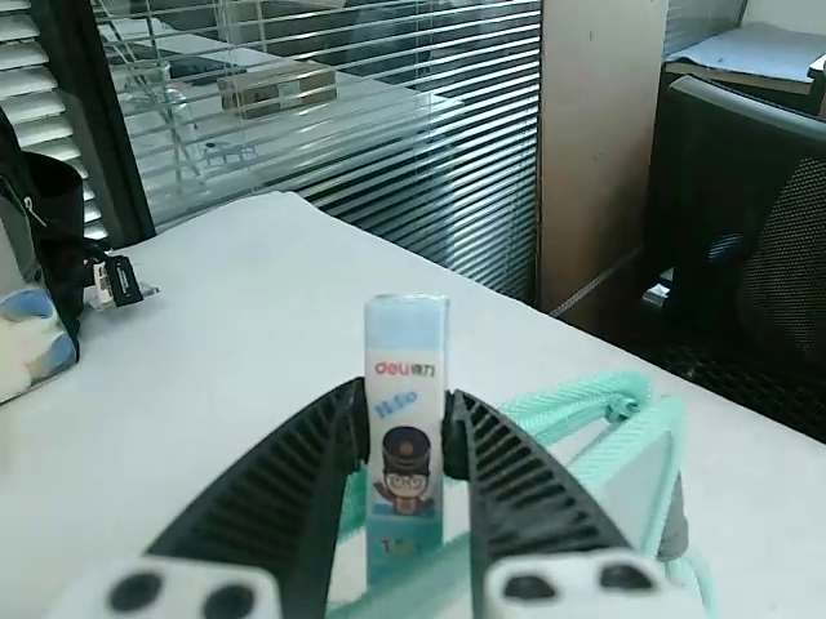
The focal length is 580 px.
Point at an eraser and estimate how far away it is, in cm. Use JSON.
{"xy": [407, 342], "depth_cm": 13.3}
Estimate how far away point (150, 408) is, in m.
0.421
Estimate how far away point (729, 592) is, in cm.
33.4
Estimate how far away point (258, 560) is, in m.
0.085
